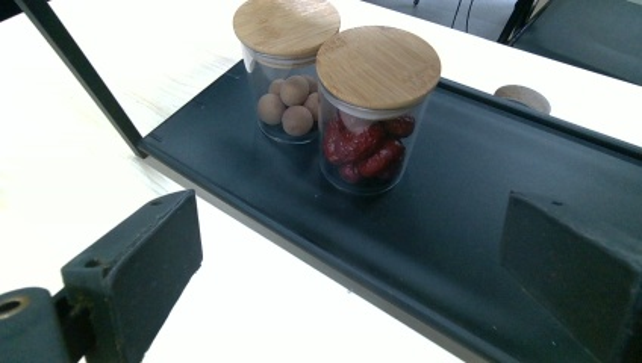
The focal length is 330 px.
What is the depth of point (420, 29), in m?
0.37
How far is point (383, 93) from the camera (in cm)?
16.3
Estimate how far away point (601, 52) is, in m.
0.71
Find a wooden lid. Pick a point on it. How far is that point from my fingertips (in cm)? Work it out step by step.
Where the fingertips would meet: pixel (346, 200), depth ~ 11.2 cm
Wooden lid: pixel (377, 62), depth ~ 17.6 cm
Ahead = object depth - fingertip depth = 17.6 - 11.2 = 6.4 cm
Right of the fingertips ~ 2.2 cm
Down from the fingertips ~ -7.0 cm
Total distance = sqrt(ahead**2 + right**2 + down**2) = sqrt(6.4**2 + 2.2**2 + (-7.0)**2) = 9.7 cm
